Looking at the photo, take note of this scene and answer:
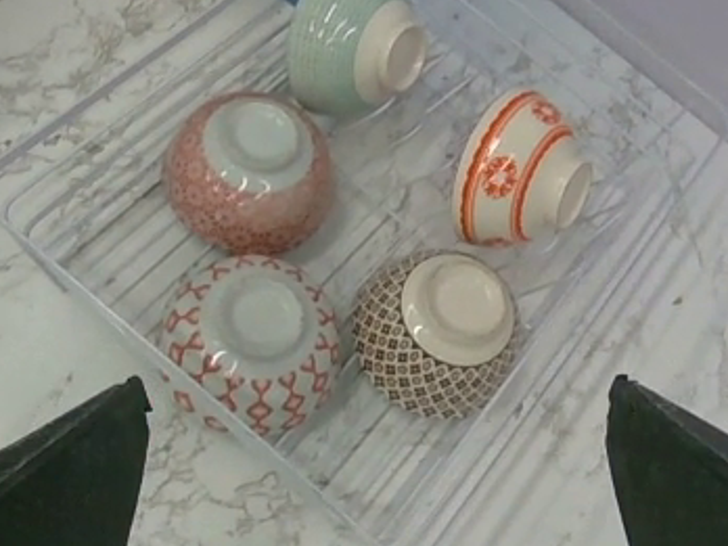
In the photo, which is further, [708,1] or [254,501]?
[708,1]

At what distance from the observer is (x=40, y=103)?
0.58 m

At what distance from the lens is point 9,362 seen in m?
0.51

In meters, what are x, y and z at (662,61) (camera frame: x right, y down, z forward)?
(0.260, -0.183, 0.707)

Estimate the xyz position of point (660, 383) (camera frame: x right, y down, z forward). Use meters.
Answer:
(0.223, 0.084, 0.608)

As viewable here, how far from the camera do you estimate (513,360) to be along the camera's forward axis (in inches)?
20.85

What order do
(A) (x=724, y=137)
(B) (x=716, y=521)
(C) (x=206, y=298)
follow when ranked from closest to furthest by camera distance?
(B) (x=716, y=521) < (C) (x=206, y=298) < (A) (x=724, y=137)

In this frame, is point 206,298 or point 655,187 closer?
point 206,298

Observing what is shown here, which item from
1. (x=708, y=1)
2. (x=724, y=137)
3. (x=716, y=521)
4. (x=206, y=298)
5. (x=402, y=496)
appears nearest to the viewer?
(x=716, y=521)

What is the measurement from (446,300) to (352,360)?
9.4 centimetres

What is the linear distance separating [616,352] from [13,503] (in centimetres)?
56.3

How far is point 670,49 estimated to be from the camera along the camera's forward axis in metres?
0.71

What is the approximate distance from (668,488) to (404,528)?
42.4 centimetres

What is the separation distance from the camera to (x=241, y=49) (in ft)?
2.10

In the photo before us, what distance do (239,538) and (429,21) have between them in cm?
44.7

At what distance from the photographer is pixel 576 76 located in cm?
71.5

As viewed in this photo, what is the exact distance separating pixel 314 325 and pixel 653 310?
295 mm

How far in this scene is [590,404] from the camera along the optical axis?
1.923ft

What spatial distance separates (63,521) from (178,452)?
0.41 meters

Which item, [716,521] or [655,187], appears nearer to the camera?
[716,521]

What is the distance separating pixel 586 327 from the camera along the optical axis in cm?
61.0

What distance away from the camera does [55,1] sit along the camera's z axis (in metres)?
0.62

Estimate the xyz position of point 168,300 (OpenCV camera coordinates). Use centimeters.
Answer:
(-12.9, 1.8, 54.5)
